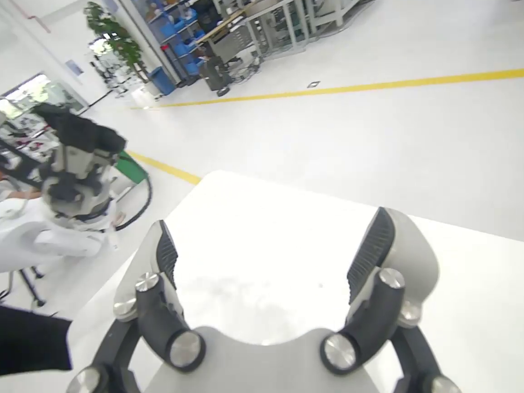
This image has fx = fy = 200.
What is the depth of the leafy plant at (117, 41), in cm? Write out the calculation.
Actual size ≈ 53.9 cm
Endpoints: (111, 48), (128, 32)
Size in the image = √((128 - 111)² + (48 - 32)²) = 23 px
Distance from the camera = focal length · actual size / size in the image = 200 · 53.9 / 23 = 468.7 cm
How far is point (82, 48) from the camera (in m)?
5.32
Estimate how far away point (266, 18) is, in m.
3.59
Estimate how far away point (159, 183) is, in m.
2.48
